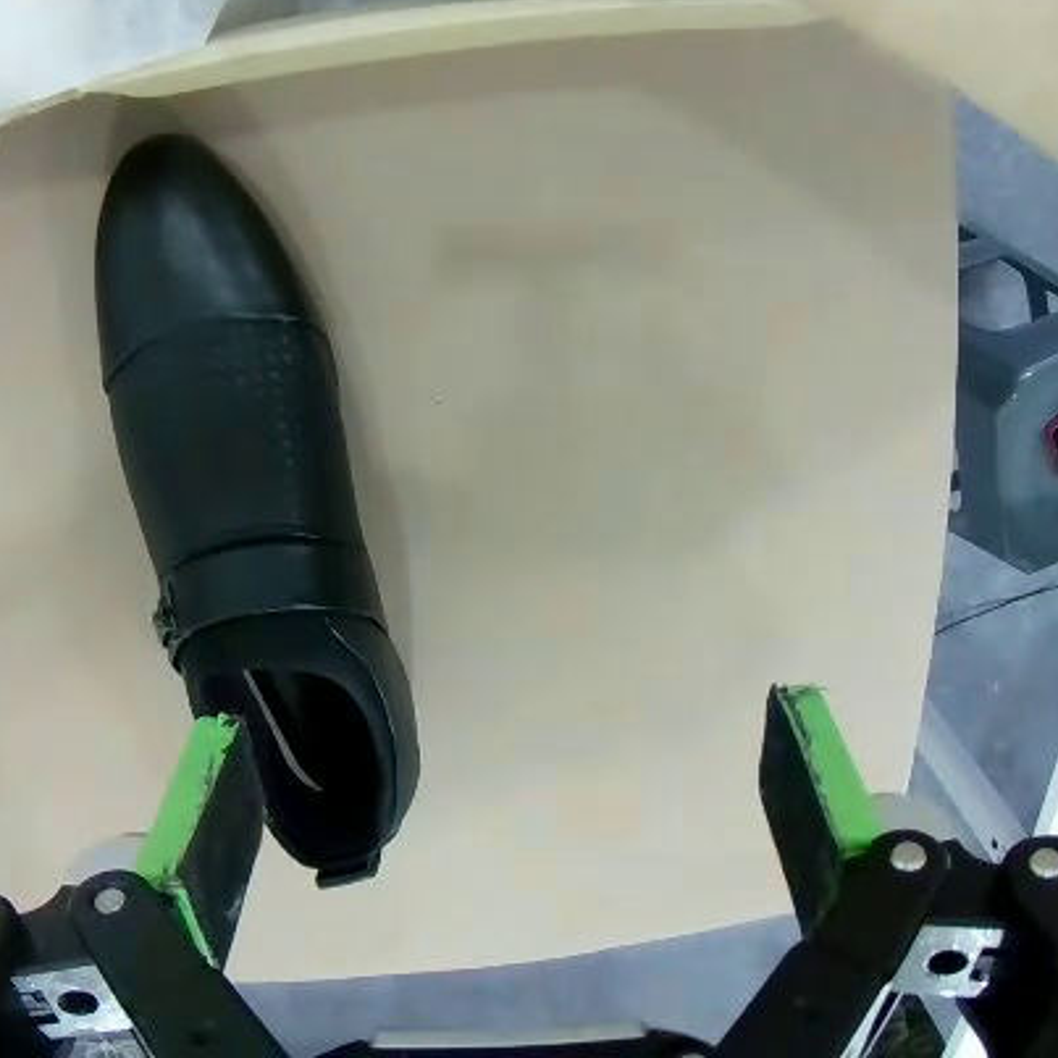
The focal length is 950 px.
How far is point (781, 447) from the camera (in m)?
0.37
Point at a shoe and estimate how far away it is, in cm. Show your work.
Pixel: (211, 334)
Endpoints: (145, 534), (352, 486)
Size in pixels = sqrt((352 - 145)^2 + (534 - 486)^2) = 212 px
True size ≈ 7.4 cm
Distance = focal length * true size / size in pixels = 950 * 7.4 / 212 = 33.2 cm
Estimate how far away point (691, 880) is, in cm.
46.1
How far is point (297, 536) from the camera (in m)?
0.30
